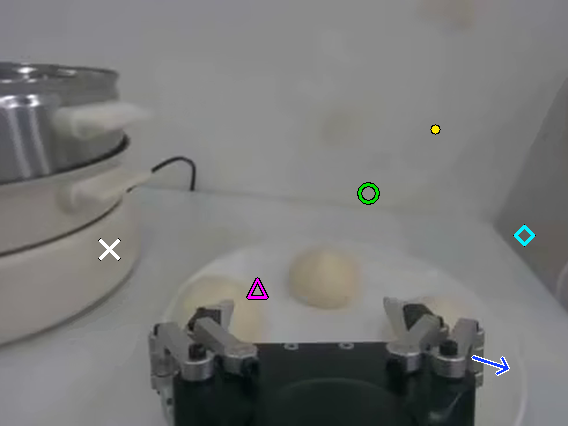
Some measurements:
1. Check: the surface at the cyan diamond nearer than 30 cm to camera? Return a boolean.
false
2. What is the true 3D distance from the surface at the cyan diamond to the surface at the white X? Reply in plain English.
Straight-line distance, the surface at the cyan diamond to the surface at the white X: 65.9 cm.
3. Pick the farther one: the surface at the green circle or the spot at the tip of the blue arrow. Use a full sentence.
As for the surface at the green circle and the spot at the tip of the blue arrow, the farther away is the surface at the green circle.
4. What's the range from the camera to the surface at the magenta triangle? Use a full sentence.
The distance between the camera and the surface at the magenta triangle comes out to 43.7 cm.
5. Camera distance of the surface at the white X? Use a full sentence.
The scene depth at the surface at the white X is 37.8 cm.
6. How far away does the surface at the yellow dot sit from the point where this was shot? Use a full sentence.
Relative to the camera, the surface at the yellow dot sits at a depth of 60.3 cm.
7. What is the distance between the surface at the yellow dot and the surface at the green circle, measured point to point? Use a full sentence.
The segment joining the surface at the yellow dot and the surface at the green circle has a length of 14.8 cm.
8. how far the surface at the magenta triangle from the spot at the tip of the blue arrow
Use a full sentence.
Taking depth into account, the surface at the magenta triangle and the spot at the tip of the blue arrow are 25.7 cm apart.
